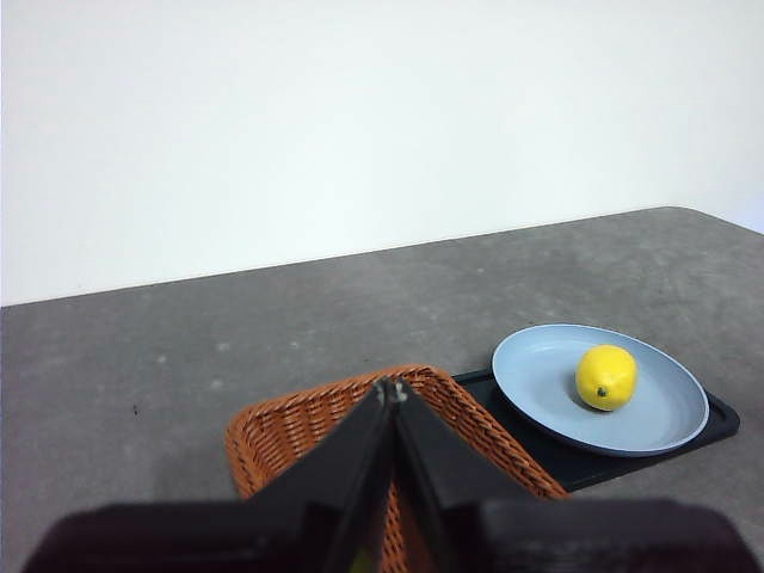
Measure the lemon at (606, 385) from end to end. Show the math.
True span ≈ 6.1 cm
Opposite edges: (606, 345), (606, 410)
Apparent span = 410 - 345 = 65 px
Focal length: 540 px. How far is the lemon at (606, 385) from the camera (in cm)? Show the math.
Distance from the camera = focal length × true span / apparent span = 540 × 6.1 / 65 = 50.7 cm
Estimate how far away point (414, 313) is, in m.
0.687
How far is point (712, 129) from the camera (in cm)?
100.3
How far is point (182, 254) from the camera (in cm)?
73.5
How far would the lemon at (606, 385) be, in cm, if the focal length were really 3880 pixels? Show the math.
Distance from the camera = focal length × true span / apparent span = 3880 × 6.1 / 65 = 364.1 cm
